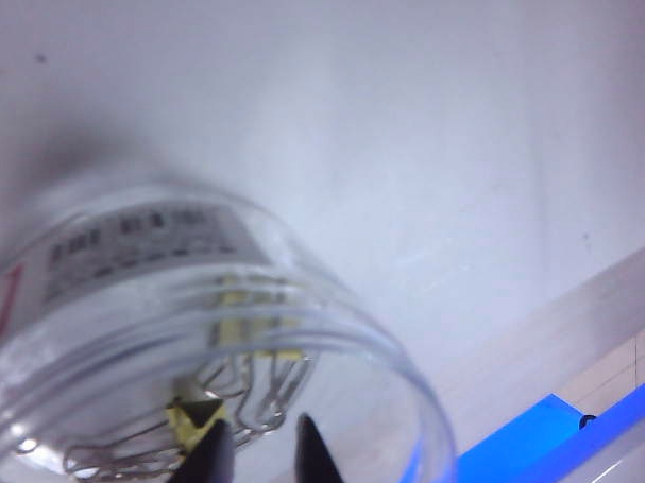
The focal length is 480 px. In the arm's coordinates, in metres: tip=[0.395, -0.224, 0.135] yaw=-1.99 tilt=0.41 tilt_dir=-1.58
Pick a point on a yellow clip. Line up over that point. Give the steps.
Yellow clip: at (192, 420)
Spot straight below the gripper: (225, 331)
Error right in the image ~ -0.010 m
Error up in the image ~ -0.025 m
Image right, in the arm's axes = (cos(yaw), sin(yaw)) = (cos(-1.99), sin(-1.99)) = (-0.407, -0.913)
Image up, in the arm's axes = (-sin(yaw), cos(yaw)) = (0.913, -0.407)
Move = error right * image right + error up * image up = -0.010 * (-0.407, -0.913) + (-0.025) * (0.913, -0.407) = (-0.019, 0.019) m
New position = tip + move = (0.395, -0.224) + (-0.019, 0.019) = (0.376, -0.205) m
Length of the move = sqrt((-0.019)**2 + 0.019**2) = 0.027 m
Lined up before the move (within 0.02 m)? 0.027 >= 0.02, so no
